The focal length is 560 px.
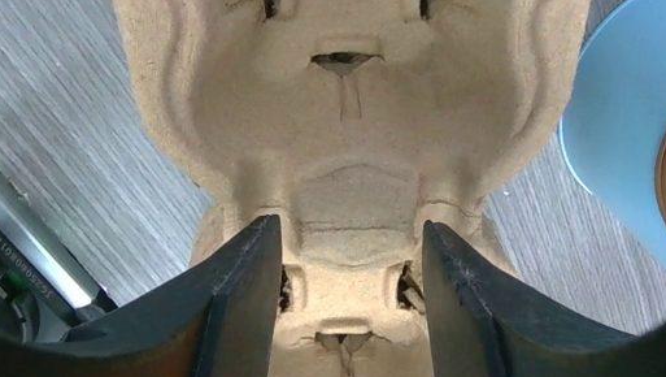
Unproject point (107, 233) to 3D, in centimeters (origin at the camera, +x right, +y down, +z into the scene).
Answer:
(-9.5, 1.9, 24.1)

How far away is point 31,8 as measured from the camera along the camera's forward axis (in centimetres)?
19.4

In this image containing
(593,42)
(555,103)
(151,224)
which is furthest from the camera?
(151,224)

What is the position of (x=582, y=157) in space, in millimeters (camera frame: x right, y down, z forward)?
(99, -12, 219)

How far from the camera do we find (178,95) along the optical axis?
0.416 ft

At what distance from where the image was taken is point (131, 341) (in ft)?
0.240

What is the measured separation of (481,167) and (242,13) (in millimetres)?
73

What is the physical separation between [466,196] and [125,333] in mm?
96

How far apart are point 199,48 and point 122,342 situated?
0.072 metres

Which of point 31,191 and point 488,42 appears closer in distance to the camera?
point 488,42

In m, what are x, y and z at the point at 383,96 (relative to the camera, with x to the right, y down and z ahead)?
(0.014, -0.026, 0.158)

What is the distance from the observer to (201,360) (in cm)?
8.0

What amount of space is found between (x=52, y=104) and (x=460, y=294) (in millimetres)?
179

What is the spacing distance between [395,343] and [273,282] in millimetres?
99

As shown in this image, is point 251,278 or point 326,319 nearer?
point 251,278

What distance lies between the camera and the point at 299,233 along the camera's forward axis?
151 millimetres

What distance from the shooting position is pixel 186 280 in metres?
0.103

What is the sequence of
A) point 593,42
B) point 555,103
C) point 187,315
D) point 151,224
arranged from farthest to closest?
point 151,224 → point 593,42 → point 555,103 → point 187,315

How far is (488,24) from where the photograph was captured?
0.136 metres

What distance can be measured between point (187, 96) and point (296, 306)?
0.109 m

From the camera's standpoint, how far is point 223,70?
14.1 cm

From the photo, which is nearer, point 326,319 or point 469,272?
point 469,272

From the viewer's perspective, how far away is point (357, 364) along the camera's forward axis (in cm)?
21.5
